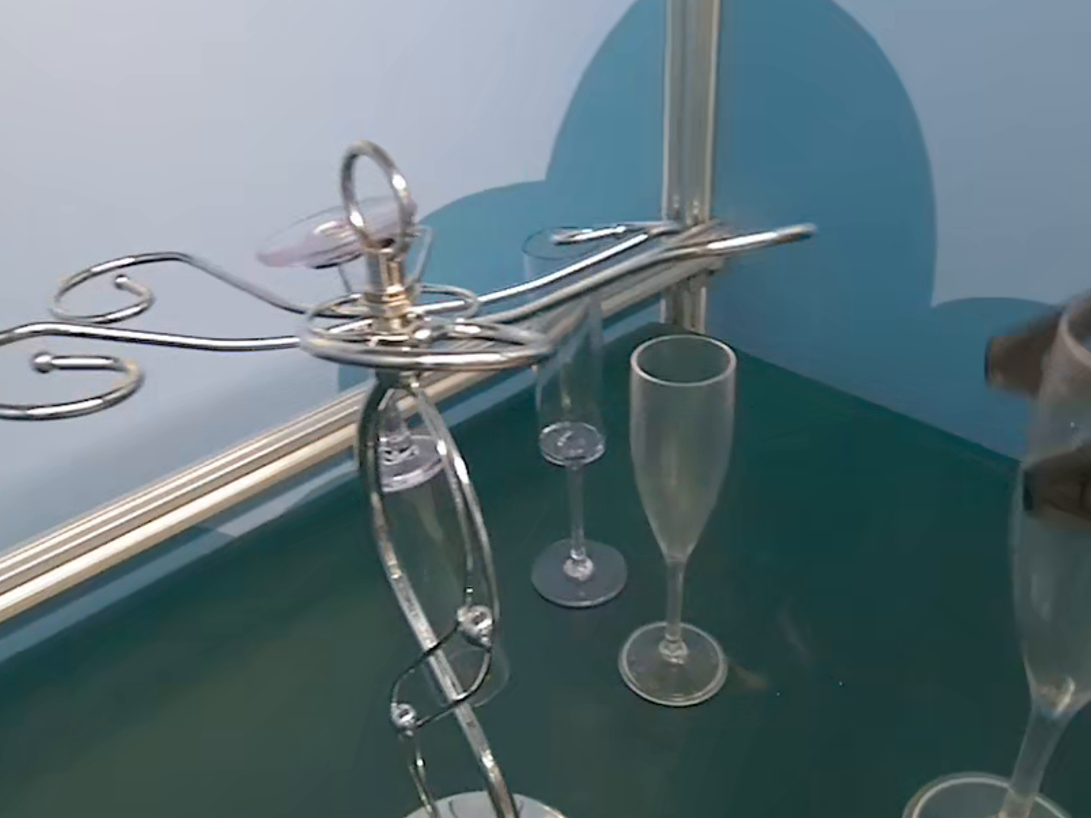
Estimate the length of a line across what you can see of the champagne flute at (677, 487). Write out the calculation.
Physical span ~ 21.9 cm
Edges: (672, 705), (682, 335)
Span in pixels = sqrt((682 - 672)**2 + (705 - 335)**2) = 370 px
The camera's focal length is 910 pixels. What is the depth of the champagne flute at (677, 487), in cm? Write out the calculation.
Distance = focal length * physical span / span in pixels = 910 * 21.9 / 370 = 53.9 cm
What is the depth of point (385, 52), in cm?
68.2
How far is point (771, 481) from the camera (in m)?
0.729
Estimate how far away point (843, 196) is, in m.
0.806
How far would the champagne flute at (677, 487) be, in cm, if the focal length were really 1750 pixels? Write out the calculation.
Distance = focal length * physical span / span in pixels = 1750 * 21.9 / 370 = 103.6 cm
